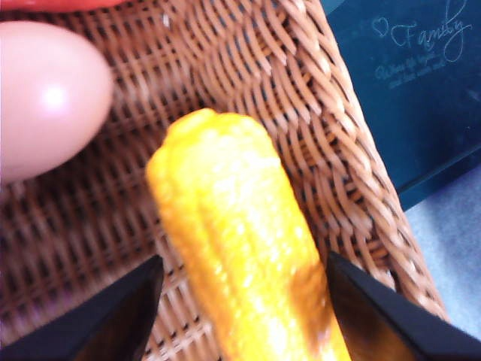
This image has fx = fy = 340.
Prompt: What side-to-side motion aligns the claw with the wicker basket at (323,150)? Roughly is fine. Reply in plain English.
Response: My estimate is 26 mm to the right.

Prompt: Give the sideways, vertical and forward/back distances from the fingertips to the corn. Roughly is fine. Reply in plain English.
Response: Shift 3 mm to the left, 16 mm up and 16 mm back.

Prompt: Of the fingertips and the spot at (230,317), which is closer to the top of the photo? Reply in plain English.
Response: The fingertips are closer to the top edge than the spot at (230,317).

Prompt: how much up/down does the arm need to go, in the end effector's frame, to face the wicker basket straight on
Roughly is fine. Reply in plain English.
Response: That's 39 mm up, gripper frame.

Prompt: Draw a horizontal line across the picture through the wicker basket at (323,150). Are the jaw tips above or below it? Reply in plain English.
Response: In the picture, the jaw tips are below the wicker basket at (323,150).

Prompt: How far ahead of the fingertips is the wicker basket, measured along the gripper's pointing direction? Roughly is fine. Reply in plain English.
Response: 12 mm in the pointing direction.

